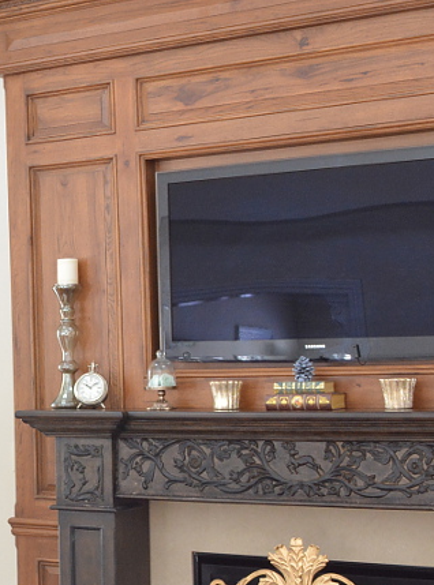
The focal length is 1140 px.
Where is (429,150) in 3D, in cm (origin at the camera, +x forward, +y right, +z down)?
(371, 69, -46)

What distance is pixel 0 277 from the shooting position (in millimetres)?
4803

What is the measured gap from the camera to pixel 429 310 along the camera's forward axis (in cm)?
369

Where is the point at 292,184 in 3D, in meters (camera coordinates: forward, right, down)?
(3.91, 0.26, -0.37)

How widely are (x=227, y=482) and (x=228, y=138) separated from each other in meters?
1.20

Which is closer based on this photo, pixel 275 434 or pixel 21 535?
pixel 275 434

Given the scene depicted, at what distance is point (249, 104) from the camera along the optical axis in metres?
3.99

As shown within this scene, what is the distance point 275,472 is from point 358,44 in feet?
4.77

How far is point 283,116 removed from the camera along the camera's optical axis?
3932 mm

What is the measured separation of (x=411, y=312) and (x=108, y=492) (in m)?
1.25

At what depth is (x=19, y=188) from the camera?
173 inches

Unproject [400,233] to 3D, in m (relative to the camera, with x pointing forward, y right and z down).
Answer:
(3.74, 0.60, -0.19)

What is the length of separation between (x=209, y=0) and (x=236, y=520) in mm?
1857

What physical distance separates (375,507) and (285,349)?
0.61 meters

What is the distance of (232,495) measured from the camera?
152 inches

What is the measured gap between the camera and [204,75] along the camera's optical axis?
4086 mm

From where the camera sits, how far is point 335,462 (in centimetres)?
368

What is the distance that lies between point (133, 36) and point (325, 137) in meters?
0.85

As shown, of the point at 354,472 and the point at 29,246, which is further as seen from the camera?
the point at 29,246

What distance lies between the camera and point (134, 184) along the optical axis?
13.7ft
